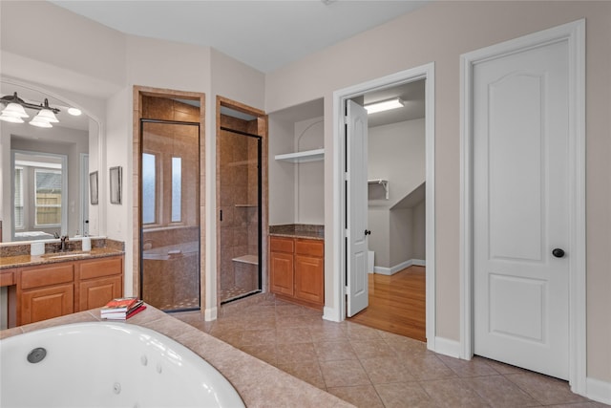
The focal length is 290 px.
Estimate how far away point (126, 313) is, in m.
1.771
